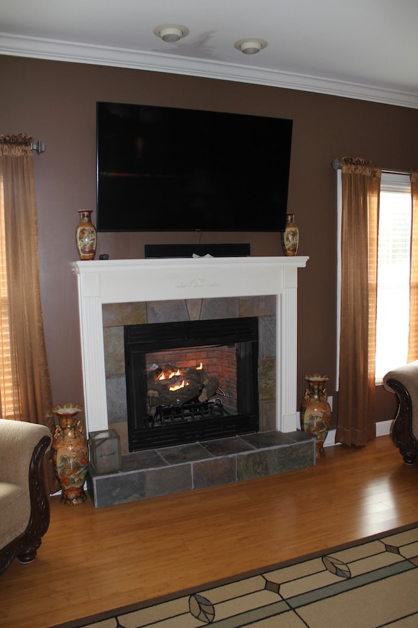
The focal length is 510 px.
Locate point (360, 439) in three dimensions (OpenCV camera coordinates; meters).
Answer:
(1.24, 1.02, 4.15)

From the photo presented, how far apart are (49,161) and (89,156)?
256 millimetres

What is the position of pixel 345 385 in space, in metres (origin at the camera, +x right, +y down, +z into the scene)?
(1.11, 0.58, 4.14)

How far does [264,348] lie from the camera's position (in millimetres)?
3879

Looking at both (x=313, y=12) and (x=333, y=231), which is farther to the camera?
(x=333, y=231)

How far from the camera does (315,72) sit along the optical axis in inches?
149

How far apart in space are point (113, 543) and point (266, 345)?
1762 mm

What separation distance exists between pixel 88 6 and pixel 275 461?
9.97 ft

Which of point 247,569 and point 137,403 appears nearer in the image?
point 247,569

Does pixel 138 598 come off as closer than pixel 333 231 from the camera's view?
Yes

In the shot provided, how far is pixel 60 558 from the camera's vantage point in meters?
2.69

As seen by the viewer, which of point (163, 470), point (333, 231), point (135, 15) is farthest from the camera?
point (333, 231)

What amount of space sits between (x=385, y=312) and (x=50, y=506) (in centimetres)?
307

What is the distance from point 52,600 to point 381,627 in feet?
4.78

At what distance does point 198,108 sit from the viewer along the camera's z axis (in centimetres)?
359

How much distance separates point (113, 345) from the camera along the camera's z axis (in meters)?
3.44

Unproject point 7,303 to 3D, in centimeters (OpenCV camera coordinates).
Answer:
(-124, -7, 313)

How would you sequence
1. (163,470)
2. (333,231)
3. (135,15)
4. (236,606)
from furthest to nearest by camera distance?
(333,231)
(163,470)
(135,15)
(236,606)

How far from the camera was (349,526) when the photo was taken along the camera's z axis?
2912mm

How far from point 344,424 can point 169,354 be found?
158 cm

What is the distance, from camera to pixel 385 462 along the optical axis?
3.87 meters

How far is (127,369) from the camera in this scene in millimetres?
3512

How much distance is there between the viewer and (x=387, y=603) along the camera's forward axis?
7.50 ft
